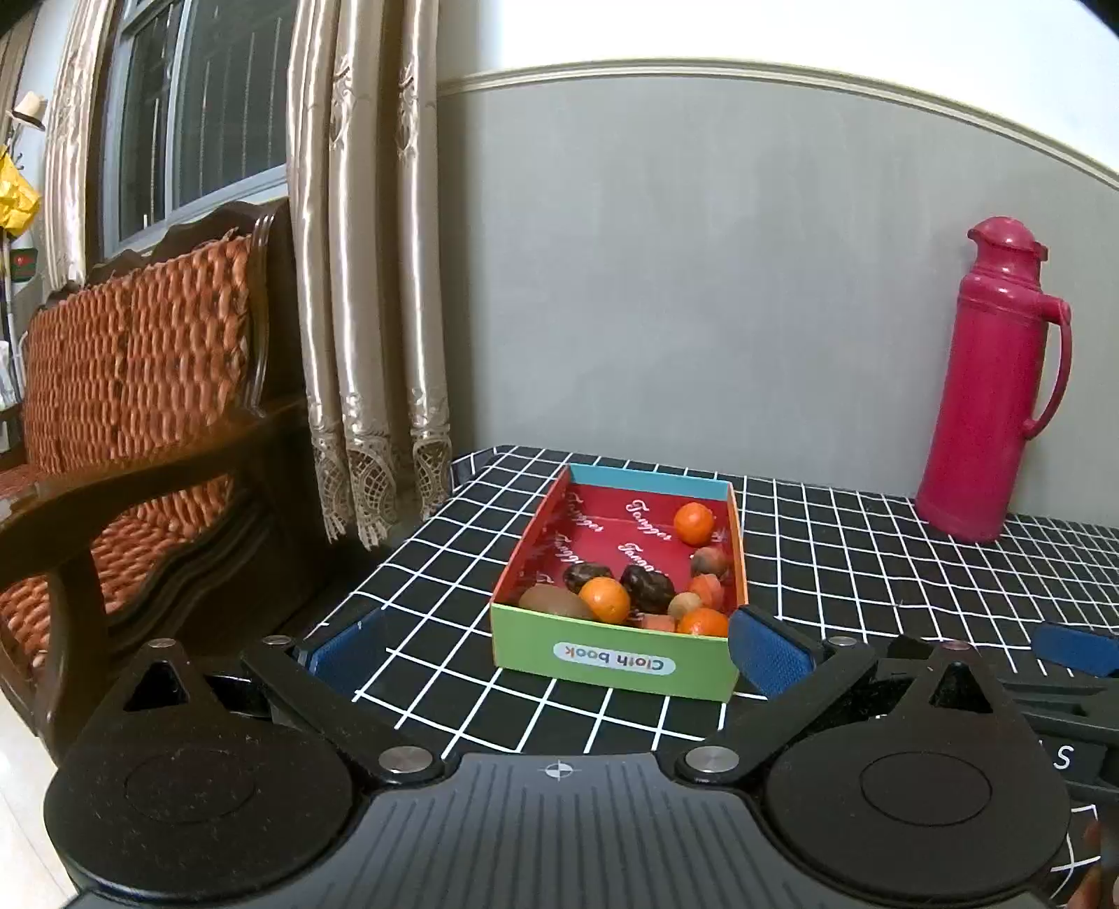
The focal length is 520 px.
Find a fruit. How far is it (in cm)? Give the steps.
Location: (632, 583)
Edges: (620, 580), (670, 600)
Apparent size = √((670 − 620)² + (600 − 580)²) = 54 px
Physical size ≈ 4.2 cm
Distance = focal length × physical size / apparent size = 520 × 4.2 / 54 = 40.4 cm
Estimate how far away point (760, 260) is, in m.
0.57
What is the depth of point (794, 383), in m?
0.61
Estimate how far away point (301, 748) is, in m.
0.06
